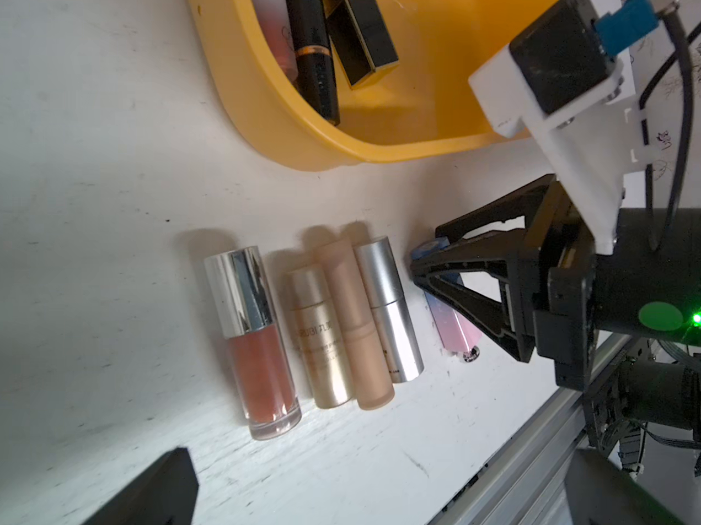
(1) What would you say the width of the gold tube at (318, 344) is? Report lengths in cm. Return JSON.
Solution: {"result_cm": 2.0}
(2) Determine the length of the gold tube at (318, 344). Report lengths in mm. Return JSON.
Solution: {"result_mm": 64}
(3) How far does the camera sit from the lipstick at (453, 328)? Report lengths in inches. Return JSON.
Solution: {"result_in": 9.2}
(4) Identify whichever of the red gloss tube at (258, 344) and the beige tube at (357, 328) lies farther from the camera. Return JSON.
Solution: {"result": "beige tube"}
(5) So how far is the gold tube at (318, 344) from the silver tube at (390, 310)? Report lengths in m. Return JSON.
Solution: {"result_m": 0.043}
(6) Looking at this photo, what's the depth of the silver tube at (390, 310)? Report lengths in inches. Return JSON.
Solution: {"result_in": 7.9}
